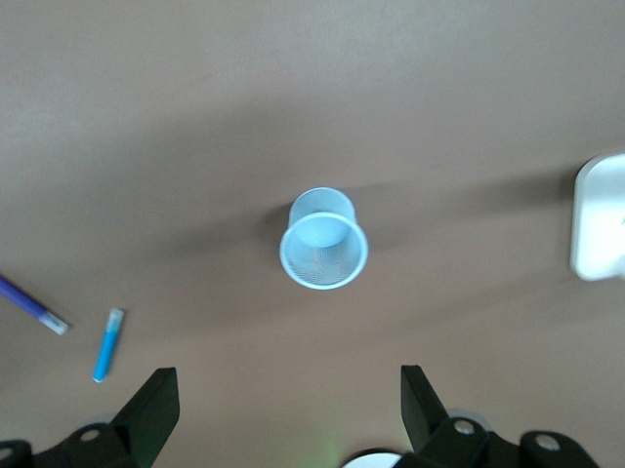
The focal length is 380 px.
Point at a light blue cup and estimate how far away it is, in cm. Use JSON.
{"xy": [324, 248], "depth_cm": 48.1}
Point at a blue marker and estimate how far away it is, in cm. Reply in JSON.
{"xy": [115, 316], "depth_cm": 52.3}
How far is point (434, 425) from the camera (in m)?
0.112
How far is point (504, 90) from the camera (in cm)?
41.6
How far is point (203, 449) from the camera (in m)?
0.646
